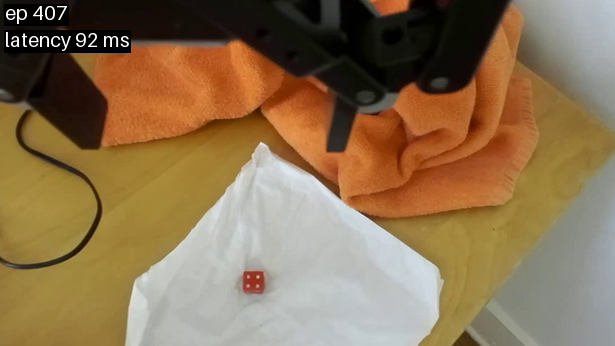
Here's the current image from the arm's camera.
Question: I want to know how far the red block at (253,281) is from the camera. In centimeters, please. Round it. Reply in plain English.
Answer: 31 cm, roughly.

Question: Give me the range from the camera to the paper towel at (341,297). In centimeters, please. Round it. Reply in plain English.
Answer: Maybe 32 cm.

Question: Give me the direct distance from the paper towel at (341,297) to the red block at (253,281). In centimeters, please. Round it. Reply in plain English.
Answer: About 7 cm apart.

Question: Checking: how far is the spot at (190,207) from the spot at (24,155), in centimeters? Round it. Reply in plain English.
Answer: It comes to 16 cm.

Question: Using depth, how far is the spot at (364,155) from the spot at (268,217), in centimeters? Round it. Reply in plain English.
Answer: Straight line: 9 cm.

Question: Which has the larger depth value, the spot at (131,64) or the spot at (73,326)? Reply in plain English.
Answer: The spot at (131,64) is farther.

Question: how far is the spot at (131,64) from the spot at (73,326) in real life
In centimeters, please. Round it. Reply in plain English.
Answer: Estimated: 23 cm.

